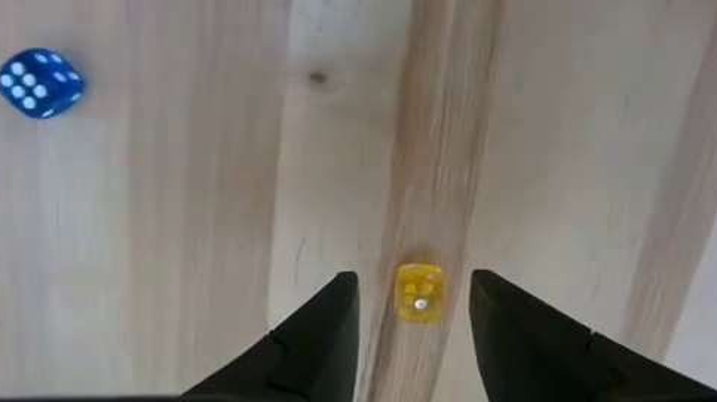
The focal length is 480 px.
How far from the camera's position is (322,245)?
0.486ft

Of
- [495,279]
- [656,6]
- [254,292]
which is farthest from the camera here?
[254,292]

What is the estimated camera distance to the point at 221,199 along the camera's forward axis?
14.6 centimetres

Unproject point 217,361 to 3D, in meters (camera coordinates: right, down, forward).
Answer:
(-0.046, 0.053, 0.160)

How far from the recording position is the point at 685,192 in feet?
0.452

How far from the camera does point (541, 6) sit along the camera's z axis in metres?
0.128

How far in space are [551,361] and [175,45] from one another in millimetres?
122

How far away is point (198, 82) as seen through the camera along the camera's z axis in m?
0.138

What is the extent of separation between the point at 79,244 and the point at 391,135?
0.332ft

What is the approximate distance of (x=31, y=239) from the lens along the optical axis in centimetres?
15.3

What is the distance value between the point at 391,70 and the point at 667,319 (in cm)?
11.6

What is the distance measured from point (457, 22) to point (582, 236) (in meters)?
0.072

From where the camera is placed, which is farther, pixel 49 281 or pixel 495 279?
pixel 49 281

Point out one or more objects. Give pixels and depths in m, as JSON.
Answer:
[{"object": "tiny blue die", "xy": [42, 80], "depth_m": 0.128}, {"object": "tiny yellow die", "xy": [419, 290], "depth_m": 0.146}]

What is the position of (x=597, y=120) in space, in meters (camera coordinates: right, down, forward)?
(0.067, -0.022, 0.134)

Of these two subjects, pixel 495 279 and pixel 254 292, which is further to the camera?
pixel 254 292

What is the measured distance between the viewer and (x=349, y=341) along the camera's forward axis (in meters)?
0.088

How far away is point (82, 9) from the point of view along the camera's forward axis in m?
0.135
